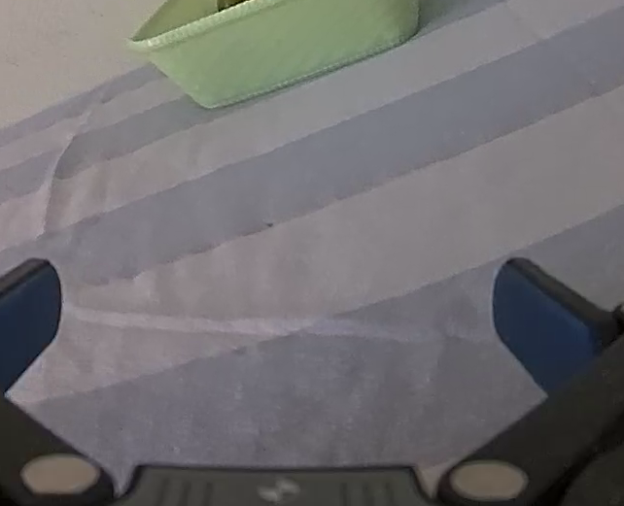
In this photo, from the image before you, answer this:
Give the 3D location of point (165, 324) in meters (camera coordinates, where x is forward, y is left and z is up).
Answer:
(0.253, 0.051, -0.026)

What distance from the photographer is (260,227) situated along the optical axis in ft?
0.912

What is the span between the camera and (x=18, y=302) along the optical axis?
11.6 cm

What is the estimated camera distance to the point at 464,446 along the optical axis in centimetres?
16.9

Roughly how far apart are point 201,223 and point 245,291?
0.190 ft

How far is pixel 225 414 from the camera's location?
209mm

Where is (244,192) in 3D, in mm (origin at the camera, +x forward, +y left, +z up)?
(302, 28, 25)

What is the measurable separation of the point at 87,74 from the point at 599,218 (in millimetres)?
462

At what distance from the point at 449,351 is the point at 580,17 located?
0.616ft

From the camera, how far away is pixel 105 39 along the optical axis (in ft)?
1.772

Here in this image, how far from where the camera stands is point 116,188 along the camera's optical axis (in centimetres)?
35.7

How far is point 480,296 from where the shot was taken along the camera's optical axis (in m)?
0.203

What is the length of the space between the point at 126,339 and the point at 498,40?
0.687 ft

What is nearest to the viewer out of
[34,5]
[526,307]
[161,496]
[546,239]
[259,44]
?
[161,496]

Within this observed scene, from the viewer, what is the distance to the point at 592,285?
188mm

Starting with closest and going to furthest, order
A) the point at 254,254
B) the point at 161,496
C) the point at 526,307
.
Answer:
the point at 161,496
the point at 526,307
the point at 254,254

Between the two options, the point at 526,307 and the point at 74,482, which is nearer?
the point at 74,482

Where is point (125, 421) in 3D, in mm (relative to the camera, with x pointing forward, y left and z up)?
(221, 58, -55)

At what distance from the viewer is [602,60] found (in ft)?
0.867

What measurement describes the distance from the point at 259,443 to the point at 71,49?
1.458 ft

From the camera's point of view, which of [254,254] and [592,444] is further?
[254,254]

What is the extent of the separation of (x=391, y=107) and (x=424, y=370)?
149 millimetres
